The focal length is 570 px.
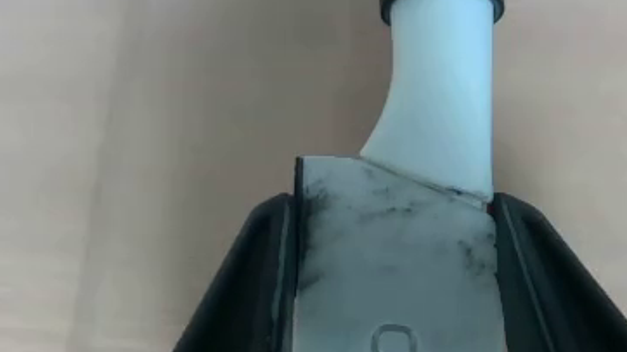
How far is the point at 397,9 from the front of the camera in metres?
0.140

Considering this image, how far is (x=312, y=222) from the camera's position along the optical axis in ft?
0.427

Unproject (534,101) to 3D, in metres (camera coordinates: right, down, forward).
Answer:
(0.072, -0.024, 0.184)

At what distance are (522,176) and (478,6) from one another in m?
0.062

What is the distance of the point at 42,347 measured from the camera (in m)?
0.171

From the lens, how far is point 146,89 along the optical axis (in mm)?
199

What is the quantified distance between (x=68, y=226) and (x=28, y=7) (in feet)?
0.281

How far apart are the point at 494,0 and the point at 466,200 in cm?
5.0

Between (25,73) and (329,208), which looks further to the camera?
(25,73)

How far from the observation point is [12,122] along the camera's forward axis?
0.199 m

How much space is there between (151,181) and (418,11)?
10.0cm

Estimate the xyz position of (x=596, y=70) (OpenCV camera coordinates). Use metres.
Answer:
(0.094, -0.035, 0.186)

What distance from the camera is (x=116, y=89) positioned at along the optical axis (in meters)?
0.200

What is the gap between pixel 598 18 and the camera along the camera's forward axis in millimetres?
193

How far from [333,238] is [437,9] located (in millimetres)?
58

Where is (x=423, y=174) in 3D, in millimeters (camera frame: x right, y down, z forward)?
(25, 0, 130)

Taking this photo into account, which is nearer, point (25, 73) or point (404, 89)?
point (404, 89)

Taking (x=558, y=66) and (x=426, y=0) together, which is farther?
(x=558, y=66)

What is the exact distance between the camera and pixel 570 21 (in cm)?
19.4

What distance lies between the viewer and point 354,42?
198 millimetres

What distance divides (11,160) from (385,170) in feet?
0.430
